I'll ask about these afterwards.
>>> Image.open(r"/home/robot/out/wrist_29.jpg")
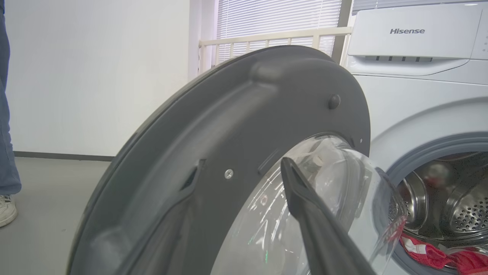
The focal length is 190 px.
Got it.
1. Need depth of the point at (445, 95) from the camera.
It's about 307 mm away.
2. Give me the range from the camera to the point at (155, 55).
The camera is 1129 mm from the point at (155, 55).
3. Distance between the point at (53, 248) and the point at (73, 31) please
~1113 mm
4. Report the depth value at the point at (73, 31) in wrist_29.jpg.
Close to 980 mm.
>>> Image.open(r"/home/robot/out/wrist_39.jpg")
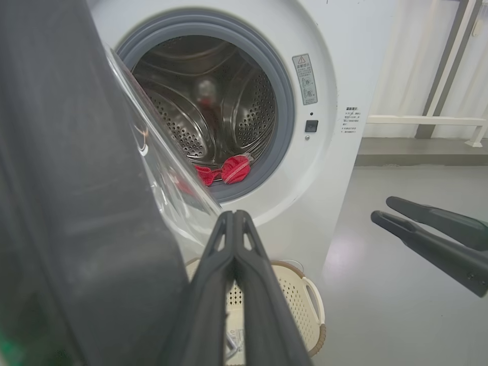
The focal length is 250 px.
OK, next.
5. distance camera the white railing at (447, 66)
Estimated at 1266 mm.
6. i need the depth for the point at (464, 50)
Its depth is about 1234 mm.
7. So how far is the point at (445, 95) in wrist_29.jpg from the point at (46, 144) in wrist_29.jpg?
About 1812 mm.
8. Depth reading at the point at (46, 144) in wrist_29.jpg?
1121 mm or so.
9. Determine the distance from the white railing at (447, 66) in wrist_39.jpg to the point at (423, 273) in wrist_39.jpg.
My estimate is 1085 mm.
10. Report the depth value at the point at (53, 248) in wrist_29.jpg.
Approximately 571 mm.
